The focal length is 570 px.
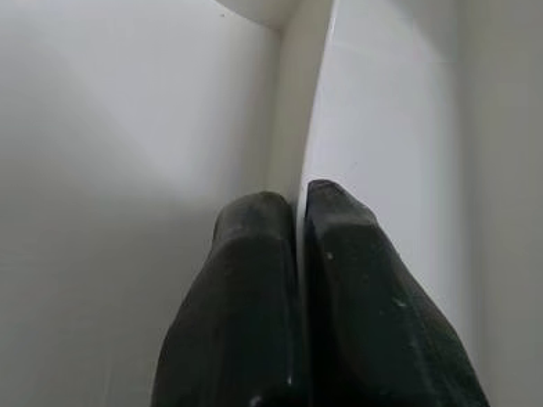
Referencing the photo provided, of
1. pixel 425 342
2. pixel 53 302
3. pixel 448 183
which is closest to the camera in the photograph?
pixel 425 342

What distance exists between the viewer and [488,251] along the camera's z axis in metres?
0.135

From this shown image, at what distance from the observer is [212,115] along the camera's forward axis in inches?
5.12

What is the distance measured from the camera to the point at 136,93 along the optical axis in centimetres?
12.7

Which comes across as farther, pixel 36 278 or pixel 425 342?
pixel 36 278

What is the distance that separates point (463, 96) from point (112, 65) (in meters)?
0.095

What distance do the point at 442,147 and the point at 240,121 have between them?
0.054 meters

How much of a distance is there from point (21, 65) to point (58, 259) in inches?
1.85

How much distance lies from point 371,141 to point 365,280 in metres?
0.081

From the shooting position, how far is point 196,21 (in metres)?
0.139

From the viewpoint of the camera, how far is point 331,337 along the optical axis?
0.064 m

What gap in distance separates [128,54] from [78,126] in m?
0.023

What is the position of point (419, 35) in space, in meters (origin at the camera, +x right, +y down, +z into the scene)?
(0.042, -0.049, 0.162)

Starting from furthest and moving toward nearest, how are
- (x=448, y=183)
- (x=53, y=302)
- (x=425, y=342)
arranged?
1. (x=448, y=183)
2. (x=53, y=302)
3. (x=425, y=342)

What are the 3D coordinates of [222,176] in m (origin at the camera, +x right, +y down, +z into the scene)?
(-0.011, -0.006, 0.124)

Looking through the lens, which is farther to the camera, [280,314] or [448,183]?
[448,183]

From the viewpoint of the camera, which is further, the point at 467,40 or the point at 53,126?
the point at 467,40

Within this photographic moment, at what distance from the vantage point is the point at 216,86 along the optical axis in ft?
0.438

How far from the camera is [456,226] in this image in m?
0.140

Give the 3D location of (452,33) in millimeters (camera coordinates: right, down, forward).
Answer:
(53, -50, 167)

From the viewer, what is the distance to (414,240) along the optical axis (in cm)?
13.4

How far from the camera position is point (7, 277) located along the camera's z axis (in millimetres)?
101
